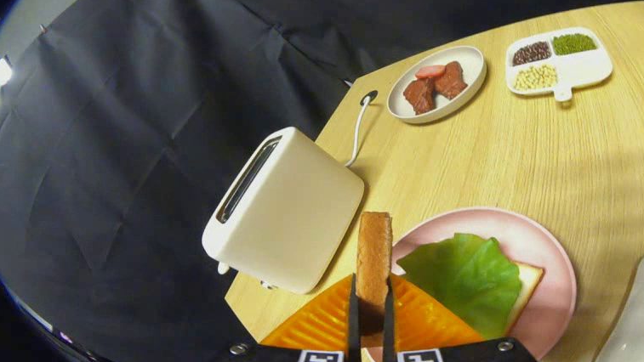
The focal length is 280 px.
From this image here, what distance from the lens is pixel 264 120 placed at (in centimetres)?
105.9

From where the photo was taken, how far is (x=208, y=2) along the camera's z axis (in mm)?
851

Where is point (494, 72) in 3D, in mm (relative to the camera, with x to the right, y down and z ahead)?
(264, -195, 344)

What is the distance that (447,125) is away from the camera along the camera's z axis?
1.207ft

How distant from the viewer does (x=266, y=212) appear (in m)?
0.31

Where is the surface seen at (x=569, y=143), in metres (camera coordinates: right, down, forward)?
(0.250, -0.041, 0.200)

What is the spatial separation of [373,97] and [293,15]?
59.7cm

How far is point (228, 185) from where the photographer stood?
38.71 inches

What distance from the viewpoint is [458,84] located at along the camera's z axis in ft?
1.21

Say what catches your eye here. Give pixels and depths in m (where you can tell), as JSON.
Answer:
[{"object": "green leaf", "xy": [468, 275], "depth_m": 0.199}, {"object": "cream toaster", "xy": [283, 213], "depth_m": 0.325}, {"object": "pink plate", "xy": [552, 251], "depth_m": 0.157}, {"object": "wooden table", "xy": [628, 153]}]

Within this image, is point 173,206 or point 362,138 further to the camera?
point 173,206

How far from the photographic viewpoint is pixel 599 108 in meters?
0.18

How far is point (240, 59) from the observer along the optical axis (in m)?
0.97

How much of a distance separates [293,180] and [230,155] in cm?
72.9

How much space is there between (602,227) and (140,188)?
1.11m

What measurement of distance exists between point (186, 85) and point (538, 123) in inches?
41.01

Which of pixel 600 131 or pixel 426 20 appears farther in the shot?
pixel 426 20

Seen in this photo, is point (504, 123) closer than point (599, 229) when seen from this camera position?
No
